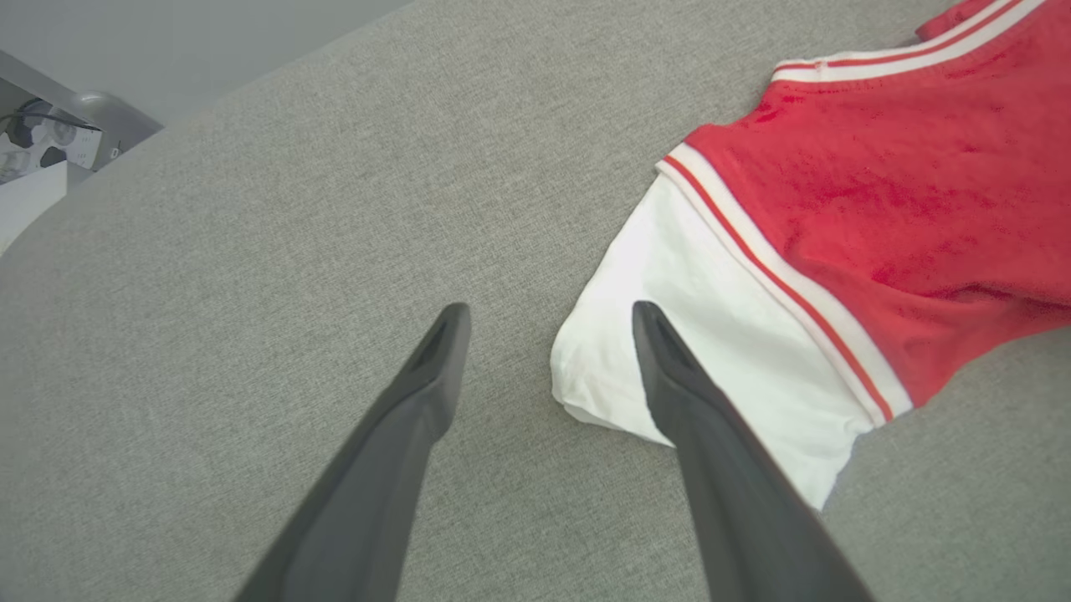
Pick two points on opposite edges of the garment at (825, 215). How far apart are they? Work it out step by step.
Actual size ≈ 14.6 cm
Opposite edges: (750, 113), (947, 380)
Size in pixels = √((947 - 750)² + (380 - 113)²) = 332 px
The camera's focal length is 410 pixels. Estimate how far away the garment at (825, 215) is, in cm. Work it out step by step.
Distance from the camera = focal length · actual size / size in pixels = 410 · 14.6 / 332 = 18.0 cm
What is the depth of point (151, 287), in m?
0.215
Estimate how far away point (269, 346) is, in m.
0.200
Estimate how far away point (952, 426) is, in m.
0.174
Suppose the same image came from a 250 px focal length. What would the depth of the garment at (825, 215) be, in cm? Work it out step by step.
Distance from the camera = focal length · actual size / size in pixels = 250 · 14.6 / 332 = 11.0 cm
